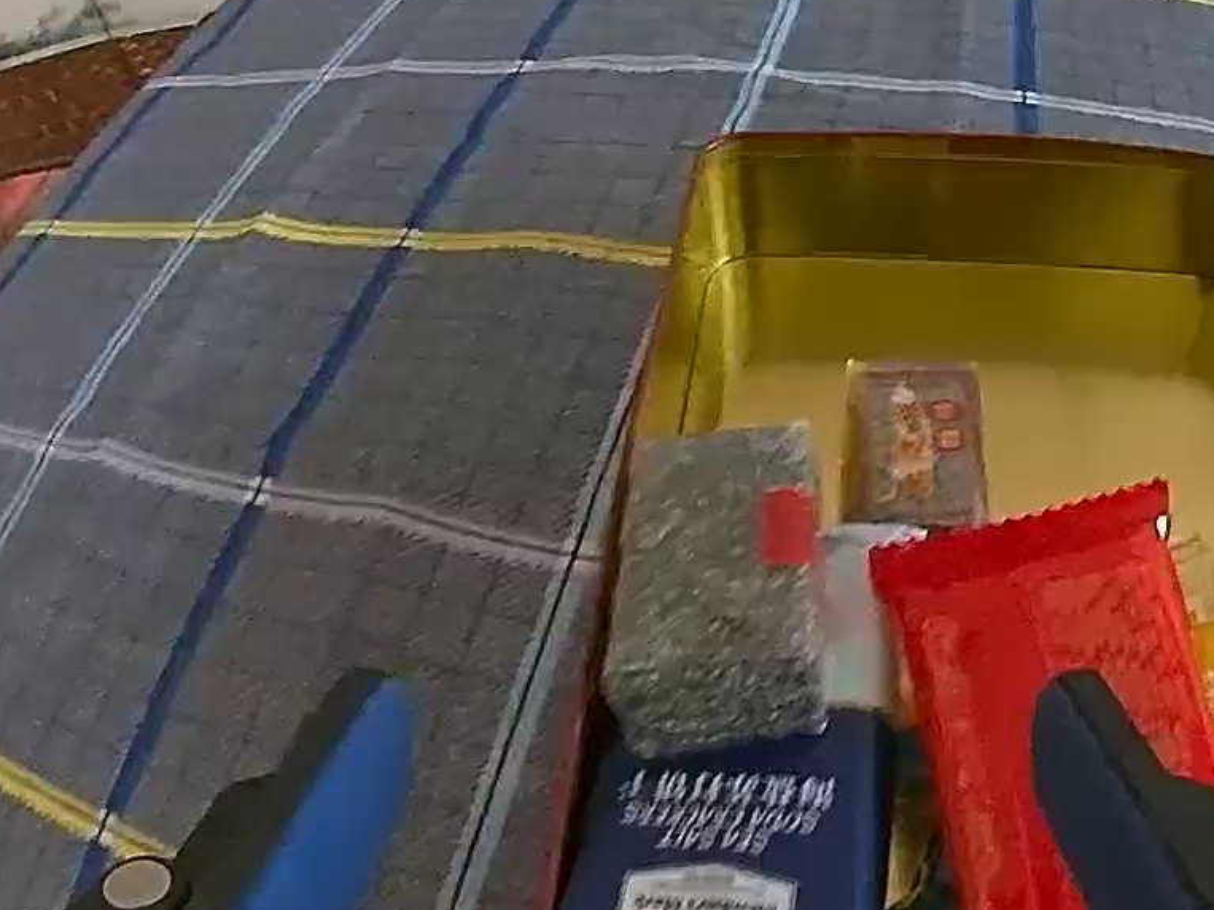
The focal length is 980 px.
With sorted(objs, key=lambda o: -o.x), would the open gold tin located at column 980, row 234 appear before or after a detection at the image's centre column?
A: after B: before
B
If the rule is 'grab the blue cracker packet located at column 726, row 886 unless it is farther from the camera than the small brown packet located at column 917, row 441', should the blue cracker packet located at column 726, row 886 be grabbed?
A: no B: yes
B
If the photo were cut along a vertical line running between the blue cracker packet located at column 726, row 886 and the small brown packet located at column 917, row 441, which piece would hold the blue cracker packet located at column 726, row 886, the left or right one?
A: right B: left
B
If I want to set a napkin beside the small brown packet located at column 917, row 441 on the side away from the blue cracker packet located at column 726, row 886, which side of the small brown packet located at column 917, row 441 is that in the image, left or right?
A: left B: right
B
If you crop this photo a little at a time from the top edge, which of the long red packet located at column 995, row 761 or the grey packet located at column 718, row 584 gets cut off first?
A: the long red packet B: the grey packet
B
